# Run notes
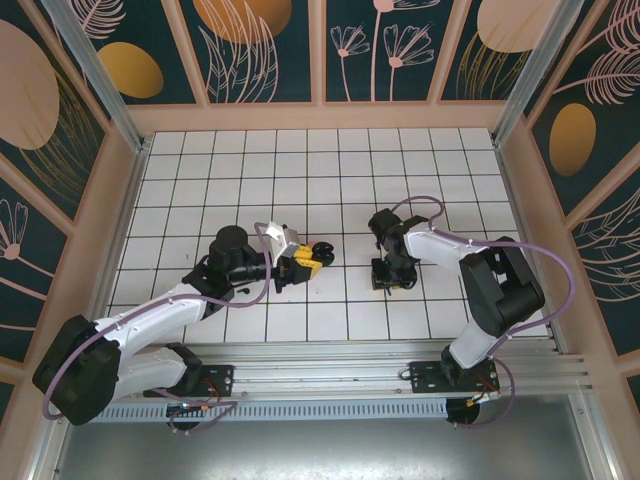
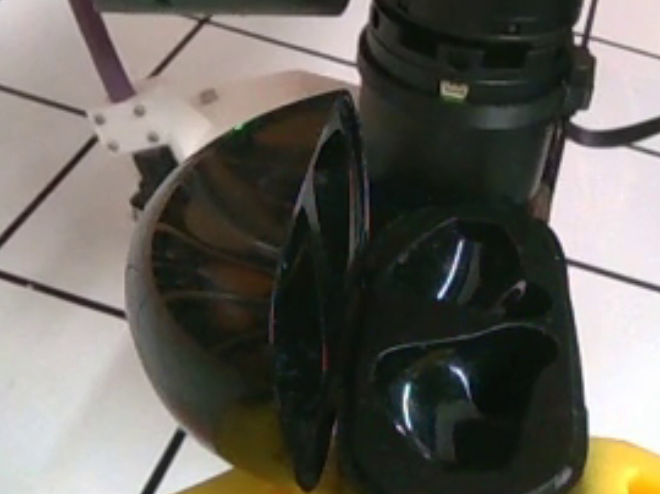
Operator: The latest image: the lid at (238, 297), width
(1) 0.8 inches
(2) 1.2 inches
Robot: (1) 0.8 inches
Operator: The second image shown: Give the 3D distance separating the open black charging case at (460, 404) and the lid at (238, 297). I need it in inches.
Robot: 0.9 inches
